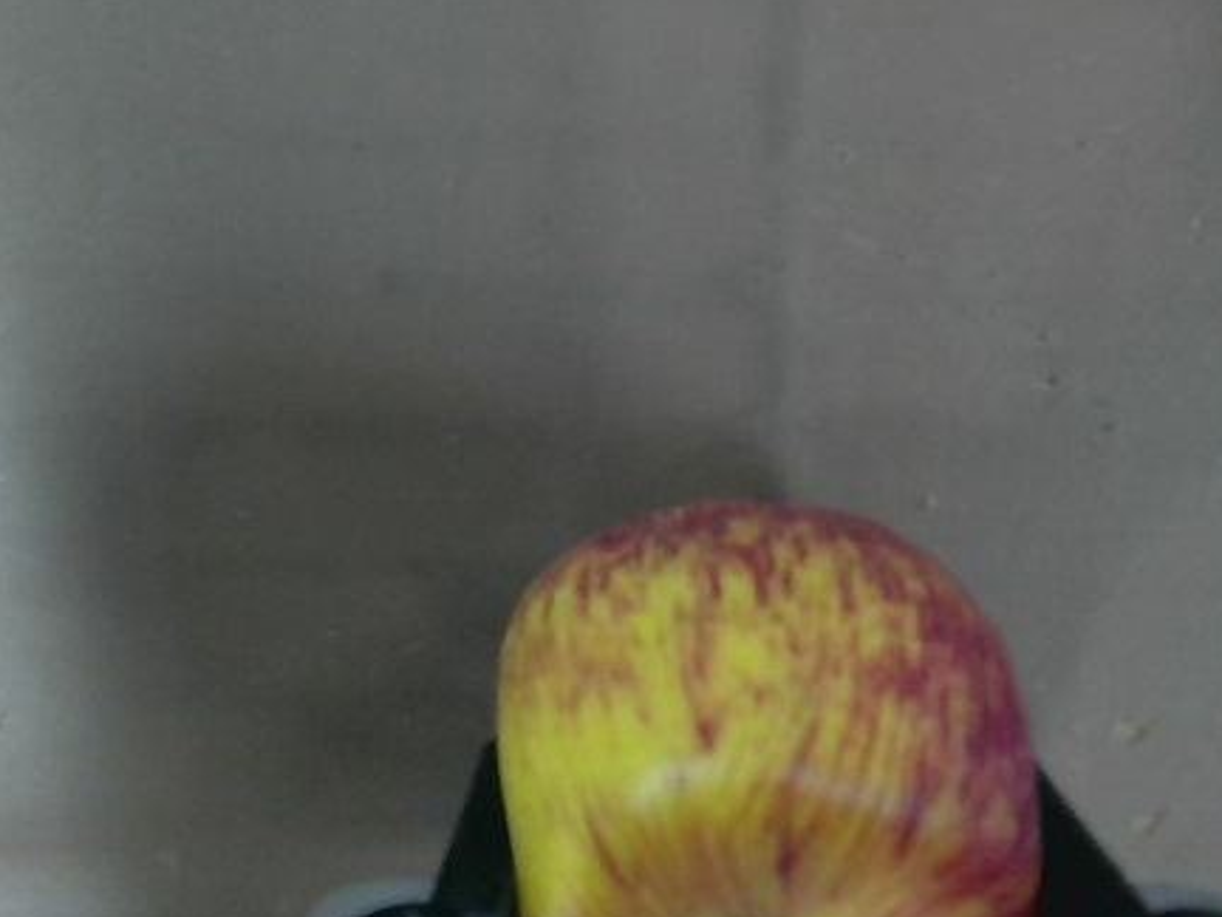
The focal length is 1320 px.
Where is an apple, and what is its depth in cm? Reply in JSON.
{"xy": [770, 771], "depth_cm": 11.6}
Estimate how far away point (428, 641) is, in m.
0.19
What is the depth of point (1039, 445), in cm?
17.8
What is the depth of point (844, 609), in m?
0.12
